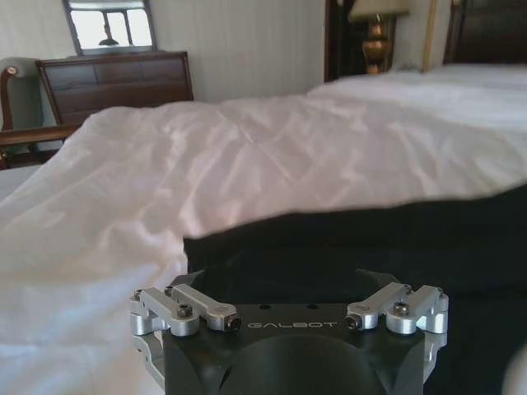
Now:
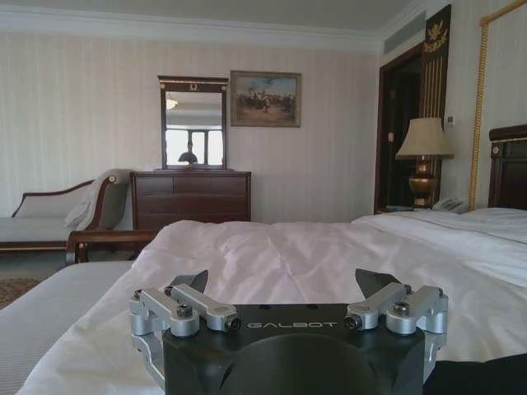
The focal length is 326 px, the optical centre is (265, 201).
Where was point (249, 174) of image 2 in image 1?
[185, 54]
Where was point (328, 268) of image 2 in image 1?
[293, 133]
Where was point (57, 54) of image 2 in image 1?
out of view
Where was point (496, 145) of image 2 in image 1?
out of view
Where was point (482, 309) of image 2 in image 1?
[466, 152]
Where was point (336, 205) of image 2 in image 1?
[284, 84]
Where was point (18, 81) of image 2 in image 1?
out of view
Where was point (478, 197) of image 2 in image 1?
[432, 59]
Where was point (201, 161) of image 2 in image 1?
[124, 44]
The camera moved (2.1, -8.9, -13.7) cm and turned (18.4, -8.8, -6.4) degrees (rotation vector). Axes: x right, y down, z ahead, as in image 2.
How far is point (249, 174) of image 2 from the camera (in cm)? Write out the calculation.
In image 1: (185, 54)
Lens distortion: small
Corrected for the turn = (185, 54) rotated by (-18.4, 8.8, 6.4) degrees = (251, 165)
Disparity in y = 165 − 174 = -9 px, too small to triangulate
Depth by eye ≈ 326.4 cm
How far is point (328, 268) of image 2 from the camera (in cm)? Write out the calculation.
In image 1: (293, 133)
Lens distortion: small
Corrected for the turn = (293, 133) rotated by (-18.4, 8.8, 6.4) degrees = (346, 245)
Disparity in y = 245 − 268 = -23 px
Pixels from centre = 245 − 201 = 44 px
Depth = (focal length × move down − pixels from centre × move ahead) ÷ disparity = (326 × (-8.9) − 44 × (-13.7)) ÷ (-23) = (-2901.4 − (-602.8)) ÷ (-23) = -2298.6 ÷ (-23) = 99.9 cm
